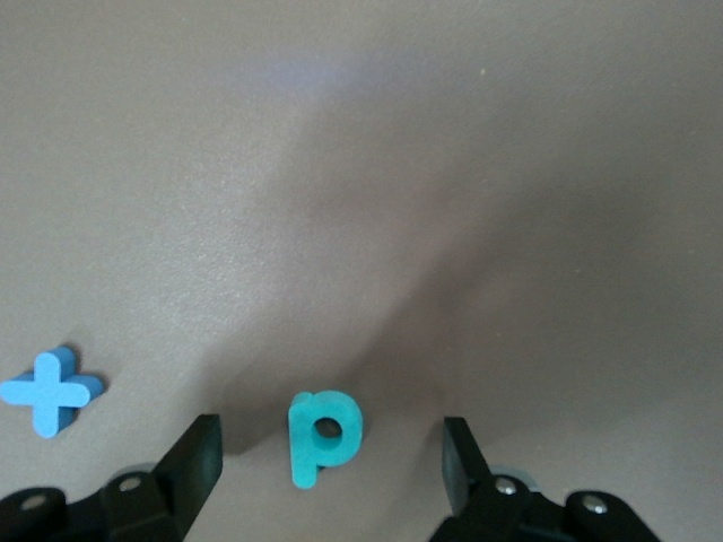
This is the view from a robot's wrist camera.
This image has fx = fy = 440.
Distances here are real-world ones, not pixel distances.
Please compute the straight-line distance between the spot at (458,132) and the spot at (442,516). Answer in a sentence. That's roughly 13.6 centimeters.
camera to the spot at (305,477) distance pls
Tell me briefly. Somewhere near 14.7 centimeters.
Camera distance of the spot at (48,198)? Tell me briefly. About 14.6 centimeters from the camera.
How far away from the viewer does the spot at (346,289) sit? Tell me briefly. Roughly 14.8 centimeters.
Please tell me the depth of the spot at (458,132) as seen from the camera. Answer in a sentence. The camera is 14.0 centimeters from the spot at (458,132).
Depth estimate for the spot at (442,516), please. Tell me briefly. 15.9 centimeters or so.
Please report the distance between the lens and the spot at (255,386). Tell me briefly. Close to 15.3 centimeters.
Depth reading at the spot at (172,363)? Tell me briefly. Estimated at 15.3 centimeters.
